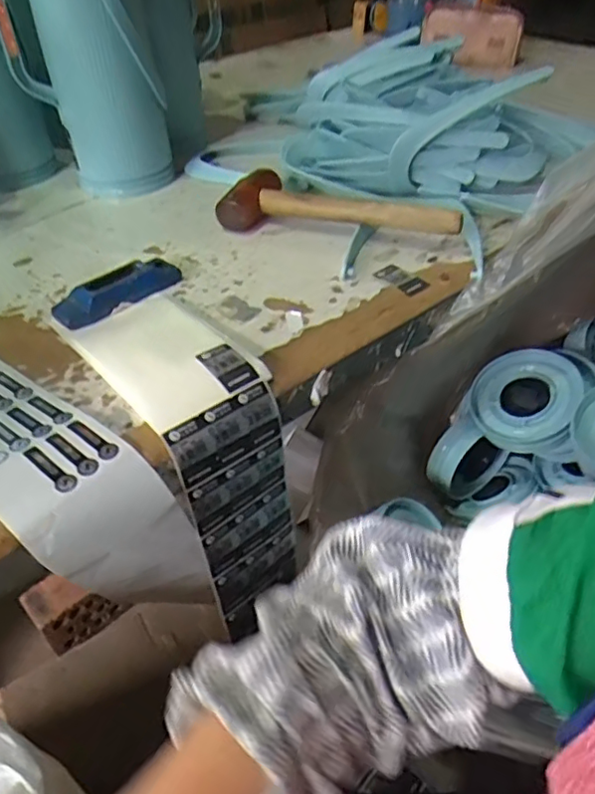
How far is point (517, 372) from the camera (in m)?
0.74
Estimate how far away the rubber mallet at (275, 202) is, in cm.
69.5
